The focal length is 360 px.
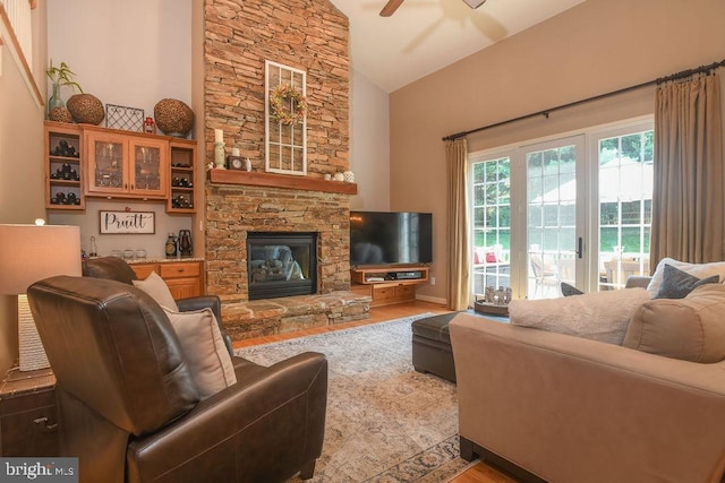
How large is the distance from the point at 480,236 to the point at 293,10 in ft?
13.0

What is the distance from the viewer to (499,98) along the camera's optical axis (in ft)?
15.6

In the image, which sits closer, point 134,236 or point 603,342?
point 603,342

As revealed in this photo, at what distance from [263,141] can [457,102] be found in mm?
2897

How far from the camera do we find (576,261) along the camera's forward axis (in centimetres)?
407

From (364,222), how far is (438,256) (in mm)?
1346

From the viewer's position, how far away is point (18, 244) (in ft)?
4.72

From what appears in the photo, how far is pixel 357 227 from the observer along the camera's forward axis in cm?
534

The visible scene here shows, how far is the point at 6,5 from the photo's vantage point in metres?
1.99

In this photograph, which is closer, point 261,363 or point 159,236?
point 261,363

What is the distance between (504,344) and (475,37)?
183 inches

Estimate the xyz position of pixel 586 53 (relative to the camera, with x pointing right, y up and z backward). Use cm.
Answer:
(245, 206, -391)

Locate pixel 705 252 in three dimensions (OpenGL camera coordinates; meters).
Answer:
(2.93, -0.10, -3.06)

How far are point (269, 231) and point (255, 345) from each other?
1464mm

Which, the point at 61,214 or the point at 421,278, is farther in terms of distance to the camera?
the point at 421,278

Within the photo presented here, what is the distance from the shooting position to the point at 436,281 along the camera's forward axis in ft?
18.8

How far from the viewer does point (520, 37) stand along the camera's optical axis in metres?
4.51

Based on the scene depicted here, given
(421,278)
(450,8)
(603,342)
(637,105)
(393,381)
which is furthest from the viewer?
(421,278)

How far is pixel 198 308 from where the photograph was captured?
7.89 ft

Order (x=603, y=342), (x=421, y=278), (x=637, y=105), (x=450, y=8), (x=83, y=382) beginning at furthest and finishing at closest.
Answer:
(x=421, y=278) > (x=450, y=8) > (x=637, y=105) > (x=603, y=342) > (x=83, y=382)

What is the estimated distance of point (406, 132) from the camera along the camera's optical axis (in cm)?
619

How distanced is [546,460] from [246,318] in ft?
10.2

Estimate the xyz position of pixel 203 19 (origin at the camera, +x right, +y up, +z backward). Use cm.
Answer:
(-182, 254, -409)
